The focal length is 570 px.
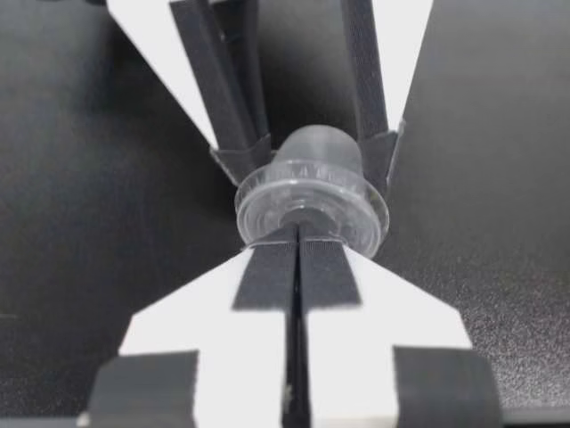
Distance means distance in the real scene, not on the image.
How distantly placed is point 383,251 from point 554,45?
118 millimetres

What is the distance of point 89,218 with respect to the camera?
17.7cm

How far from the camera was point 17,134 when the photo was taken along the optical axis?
0.182m

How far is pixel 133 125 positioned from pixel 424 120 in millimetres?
103

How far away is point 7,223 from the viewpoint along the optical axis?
173mm

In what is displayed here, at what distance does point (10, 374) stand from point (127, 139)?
79 mm

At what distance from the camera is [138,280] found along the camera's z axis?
17.4cm

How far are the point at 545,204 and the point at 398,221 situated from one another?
2.23 inches

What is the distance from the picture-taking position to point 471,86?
0.217 meters

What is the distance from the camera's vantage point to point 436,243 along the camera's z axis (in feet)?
0.634

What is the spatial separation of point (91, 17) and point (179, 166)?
65 mm

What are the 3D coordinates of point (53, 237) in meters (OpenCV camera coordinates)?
(-0.076, 0.008, 0.174)

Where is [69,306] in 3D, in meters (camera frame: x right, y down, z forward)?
(-0.069, 0.028, 0.168)

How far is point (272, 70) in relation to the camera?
0.205 meters

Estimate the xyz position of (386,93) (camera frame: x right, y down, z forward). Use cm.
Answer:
(2.0, -2.8, 13.4)

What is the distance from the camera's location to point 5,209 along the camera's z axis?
0.571 ft

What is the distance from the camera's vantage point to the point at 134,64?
0.647 ft

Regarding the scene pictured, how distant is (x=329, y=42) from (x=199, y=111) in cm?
9.2
